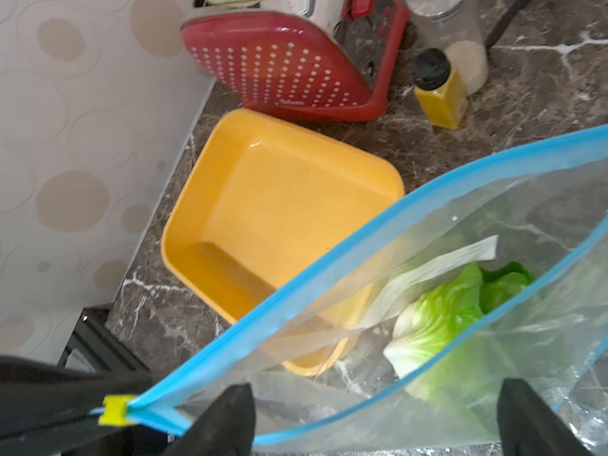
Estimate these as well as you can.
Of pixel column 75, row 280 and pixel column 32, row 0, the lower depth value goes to pixel column 32, row 0.
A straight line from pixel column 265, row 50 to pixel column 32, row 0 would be 15.6 in long.
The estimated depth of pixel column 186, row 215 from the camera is 24.1 in.
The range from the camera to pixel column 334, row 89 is 18.0 in.
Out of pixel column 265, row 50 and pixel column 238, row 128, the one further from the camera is pixel column 238, row 128.
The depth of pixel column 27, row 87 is 24.4 in.
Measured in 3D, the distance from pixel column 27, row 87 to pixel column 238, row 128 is 12.2 in.
